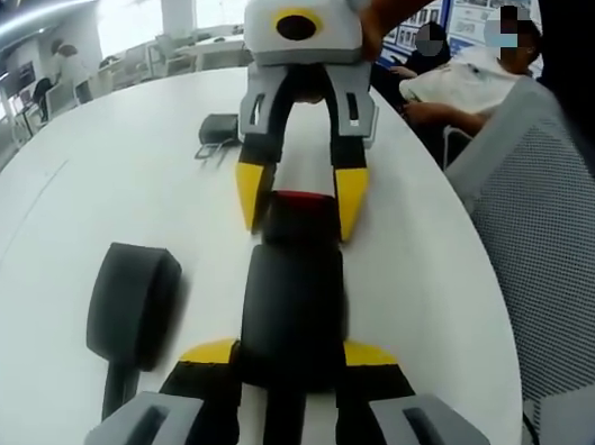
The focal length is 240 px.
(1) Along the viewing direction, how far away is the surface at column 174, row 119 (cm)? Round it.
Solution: 32 cm
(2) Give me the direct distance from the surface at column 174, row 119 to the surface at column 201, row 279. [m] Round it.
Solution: 0.30 m
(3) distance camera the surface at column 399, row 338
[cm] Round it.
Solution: 13 cm
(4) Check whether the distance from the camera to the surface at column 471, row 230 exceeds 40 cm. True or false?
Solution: False
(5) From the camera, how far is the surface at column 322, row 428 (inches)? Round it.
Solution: 4 in
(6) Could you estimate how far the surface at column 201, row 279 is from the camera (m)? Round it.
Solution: 0.15 m
